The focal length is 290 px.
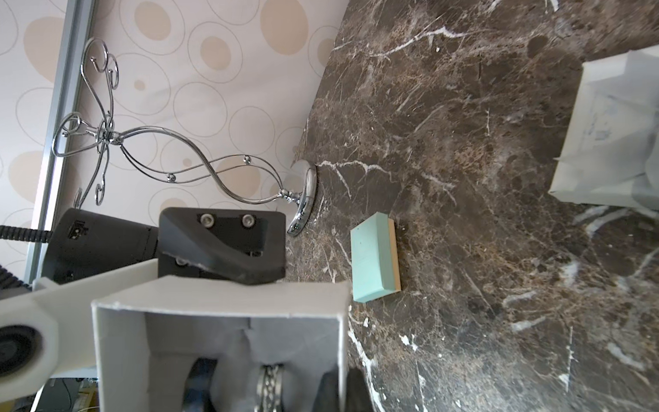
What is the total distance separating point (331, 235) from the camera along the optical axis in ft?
1.458

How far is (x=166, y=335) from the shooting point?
0.100 metres

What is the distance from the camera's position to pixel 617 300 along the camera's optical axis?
150 mm

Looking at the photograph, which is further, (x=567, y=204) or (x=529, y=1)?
(x=529, y=1)

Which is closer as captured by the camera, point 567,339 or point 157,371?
point 157,371

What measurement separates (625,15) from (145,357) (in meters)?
0.313

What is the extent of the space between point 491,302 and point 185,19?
681mm

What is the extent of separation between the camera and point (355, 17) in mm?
569

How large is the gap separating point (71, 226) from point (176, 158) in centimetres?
47.7

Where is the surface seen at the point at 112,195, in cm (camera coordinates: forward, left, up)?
(62.4, 45.1, 1.9)

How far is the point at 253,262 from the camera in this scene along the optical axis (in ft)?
0.386

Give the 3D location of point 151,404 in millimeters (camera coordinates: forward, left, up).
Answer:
(99, 61, -64)

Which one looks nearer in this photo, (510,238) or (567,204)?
(567,204)

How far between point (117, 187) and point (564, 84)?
2.424 feet

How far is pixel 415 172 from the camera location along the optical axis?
0.317 metres

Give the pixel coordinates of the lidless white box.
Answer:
[216, 309]

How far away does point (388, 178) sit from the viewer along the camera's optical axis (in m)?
0.354

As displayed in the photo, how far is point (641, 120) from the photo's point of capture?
0.437ft
